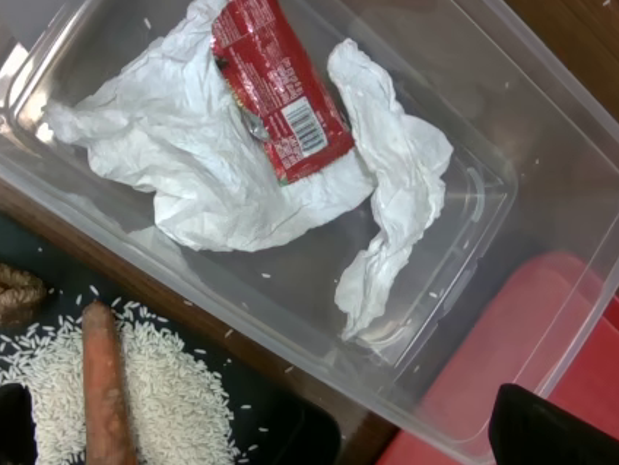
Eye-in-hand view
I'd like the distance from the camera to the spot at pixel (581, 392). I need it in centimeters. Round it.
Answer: About 40 centimeters.
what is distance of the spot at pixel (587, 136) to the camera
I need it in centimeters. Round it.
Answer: Maybe 26 centimeters.
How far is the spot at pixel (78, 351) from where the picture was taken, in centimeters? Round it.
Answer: Around 27 centimeters.
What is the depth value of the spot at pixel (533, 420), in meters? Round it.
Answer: Roughly 0.08 meters.
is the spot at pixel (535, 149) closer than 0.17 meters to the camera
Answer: no
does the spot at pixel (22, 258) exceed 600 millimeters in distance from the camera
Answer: no
